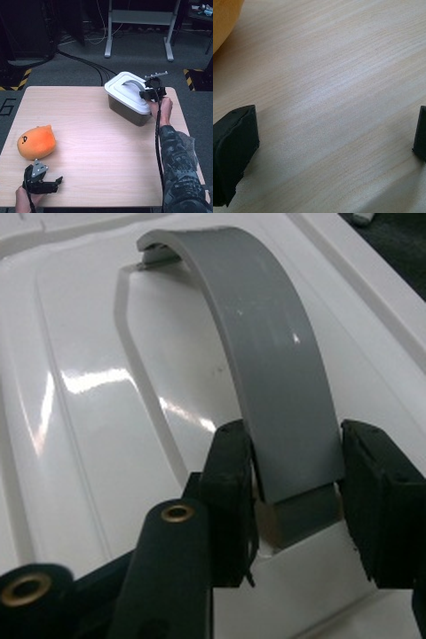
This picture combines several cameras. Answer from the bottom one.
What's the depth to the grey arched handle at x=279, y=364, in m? 0.107 m
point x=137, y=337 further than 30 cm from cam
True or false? false
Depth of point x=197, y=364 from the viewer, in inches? 9.2 in
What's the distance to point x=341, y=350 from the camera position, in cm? 22.8 cm
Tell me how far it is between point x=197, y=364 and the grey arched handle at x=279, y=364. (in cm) 13.1 cm
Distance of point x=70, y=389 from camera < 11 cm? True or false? false
